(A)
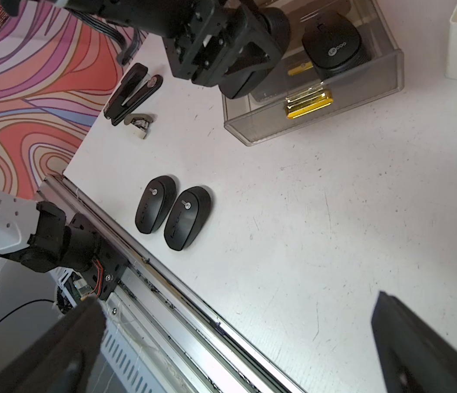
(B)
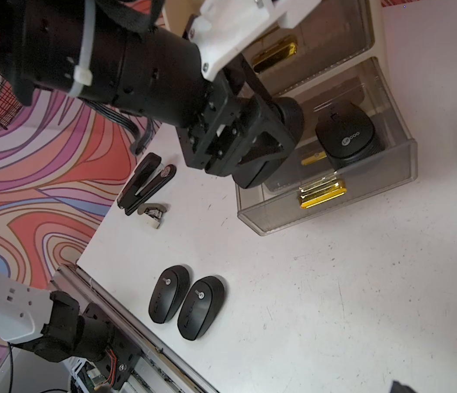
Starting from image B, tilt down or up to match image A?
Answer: down
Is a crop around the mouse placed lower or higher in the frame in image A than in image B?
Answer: higher
